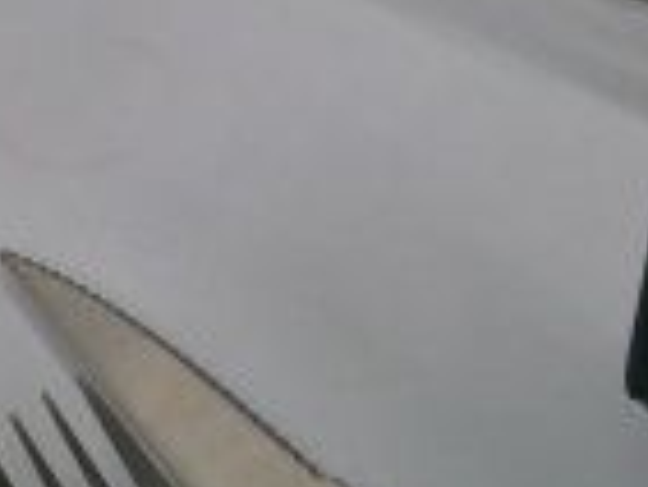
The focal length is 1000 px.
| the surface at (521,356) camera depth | 16.8 centimetres. |
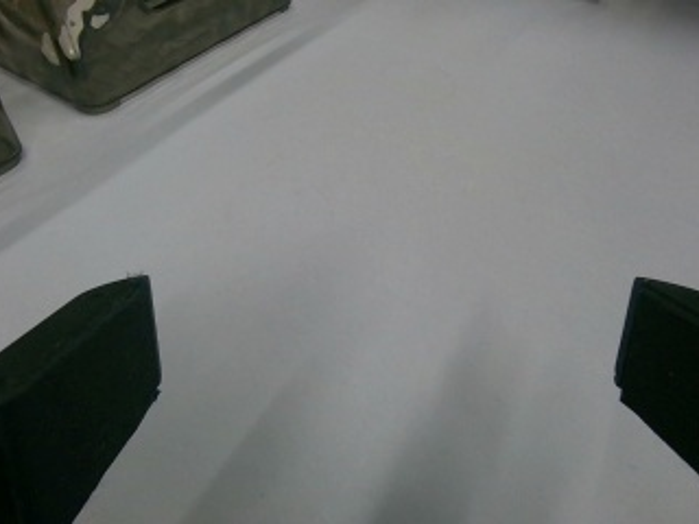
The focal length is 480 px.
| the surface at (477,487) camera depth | 12.6 centimetres. |
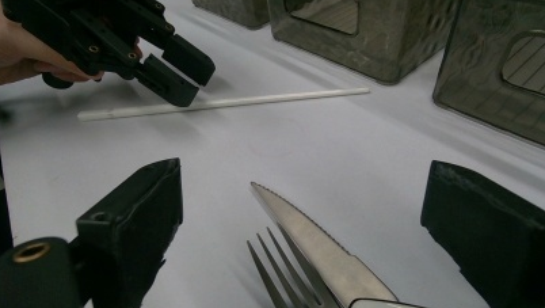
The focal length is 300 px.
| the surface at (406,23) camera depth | 19.5 centimetres. |
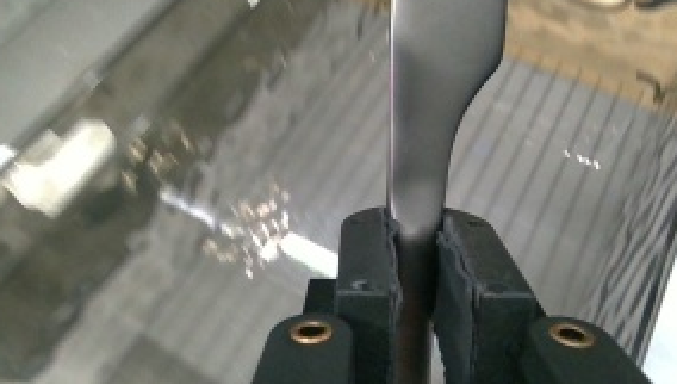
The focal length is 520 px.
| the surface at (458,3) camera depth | 8.1 centimetres. |
